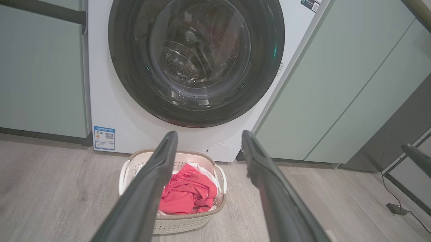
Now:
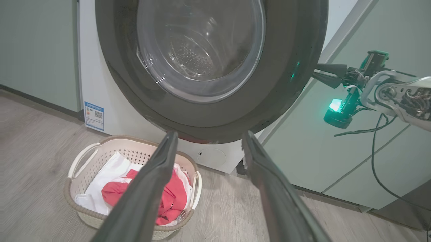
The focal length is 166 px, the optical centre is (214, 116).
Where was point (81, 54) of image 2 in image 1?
[91, 83]
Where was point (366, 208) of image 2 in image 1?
[336, 164]
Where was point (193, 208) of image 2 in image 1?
[224, 193]
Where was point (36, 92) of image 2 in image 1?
[36, 127]
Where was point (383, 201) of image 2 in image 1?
[347, 157]
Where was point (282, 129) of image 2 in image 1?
[271, 117]
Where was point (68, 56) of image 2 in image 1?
[76, 87]
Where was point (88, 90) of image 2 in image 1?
[97, 114]
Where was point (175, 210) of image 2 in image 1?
[210, 198]
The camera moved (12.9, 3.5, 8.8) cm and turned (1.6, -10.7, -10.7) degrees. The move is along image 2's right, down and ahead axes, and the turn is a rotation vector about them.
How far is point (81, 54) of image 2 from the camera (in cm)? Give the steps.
In image 1: (91, 83)
Lens distortion: too large to triangulate
Estimated depth ≈ 45.5 cm
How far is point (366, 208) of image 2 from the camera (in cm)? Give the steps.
In image 1: (336, 164)
Lens distortion: too large to triangulate
Estimated depth ≈ 85.9 cm
